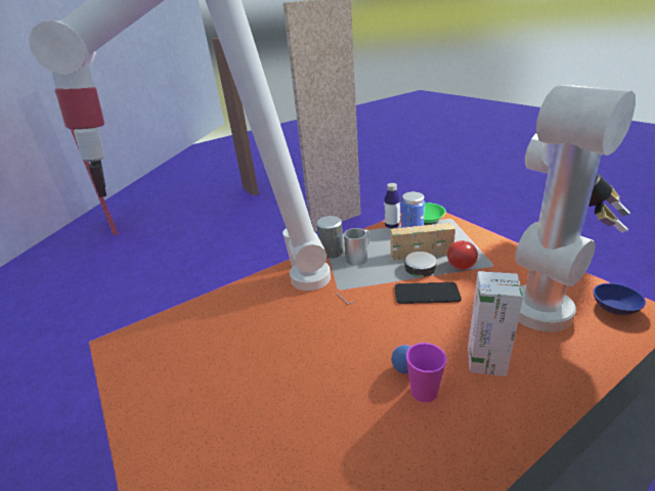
distance camera the can seen at (421,264)

about 1.086 metres

Is it the cup seen at (424,380) or the bowl seen at (618,299) that's closer to the camera?

the cup

How far away does pixel (588,256) sit from the point where this was shot?

about 0.825 metres

does pixel (443,244) sit further than 0.8 metres away from the lens

yep

How far do you reckon pixel (339,441) is from the cup seen at (424,380)?

about 0.184 metres

What's the depth to the jar seen at (412,210)?

about 1.227 metres

Tell me how far into the scene pixel (394,217) sits, measured from the camera.

about 1.318 metres

distance camera pixel (355,263)

about 1.166 metres

